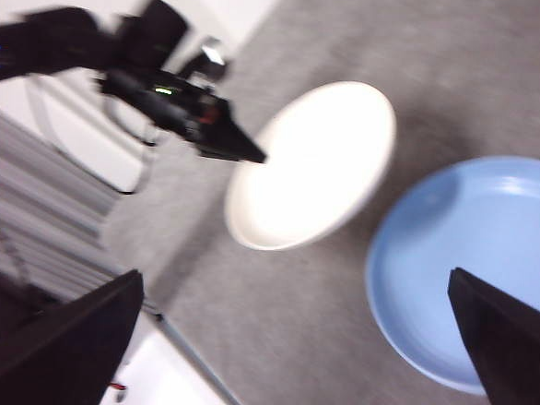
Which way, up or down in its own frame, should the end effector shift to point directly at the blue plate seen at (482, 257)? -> down
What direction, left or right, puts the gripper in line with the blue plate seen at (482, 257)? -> right
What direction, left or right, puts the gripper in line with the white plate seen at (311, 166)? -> right
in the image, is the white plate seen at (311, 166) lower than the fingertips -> no
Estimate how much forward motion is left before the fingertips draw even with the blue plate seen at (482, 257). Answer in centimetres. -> about 19.9cm
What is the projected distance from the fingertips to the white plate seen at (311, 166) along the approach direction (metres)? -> about 0.310m
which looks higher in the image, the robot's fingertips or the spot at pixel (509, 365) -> the robot's fingertips
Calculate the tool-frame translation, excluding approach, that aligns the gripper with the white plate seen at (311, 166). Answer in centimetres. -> 1.7cm to the right; 7.1cm down
